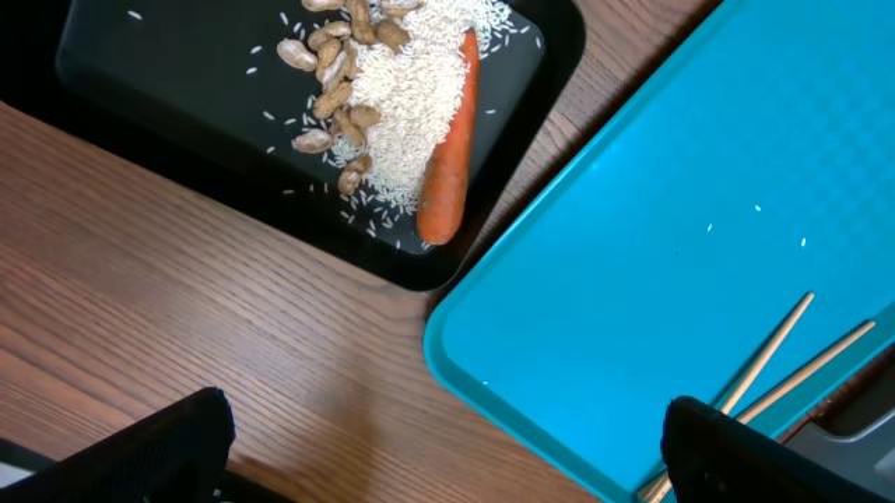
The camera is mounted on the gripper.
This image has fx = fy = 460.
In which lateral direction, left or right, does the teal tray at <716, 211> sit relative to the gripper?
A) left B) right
B
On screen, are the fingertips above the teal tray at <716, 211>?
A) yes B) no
B
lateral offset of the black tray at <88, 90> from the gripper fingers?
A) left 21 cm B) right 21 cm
A
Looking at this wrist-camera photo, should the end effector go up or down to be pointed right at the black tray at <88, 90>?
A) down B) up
B
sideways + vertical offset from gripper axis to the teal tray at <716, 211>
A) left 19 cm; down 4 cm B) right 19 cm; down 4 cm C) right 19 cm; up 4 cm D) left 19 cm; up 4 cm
B
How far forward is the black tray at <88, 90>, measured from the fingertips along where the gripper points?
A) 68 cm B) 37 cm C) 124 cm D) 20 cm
D
